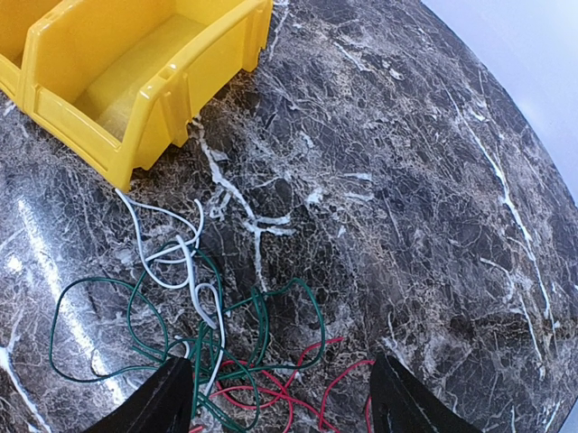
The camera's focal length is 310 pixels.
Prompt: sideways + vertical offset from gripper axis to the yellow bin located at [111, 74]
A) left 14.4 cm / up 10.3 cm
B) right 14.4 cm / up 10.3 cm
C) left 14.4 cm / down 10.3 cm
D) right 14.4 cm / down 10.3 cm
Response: A

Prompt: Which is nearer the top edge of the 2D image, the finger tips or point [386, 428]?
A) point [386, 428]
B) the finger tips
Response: B

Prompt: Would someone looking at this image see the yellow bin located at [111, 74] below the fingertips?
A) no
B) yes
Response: A

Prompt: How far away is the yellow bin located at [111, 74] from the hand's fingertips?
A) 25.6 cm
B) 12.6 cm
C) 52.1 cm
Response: A

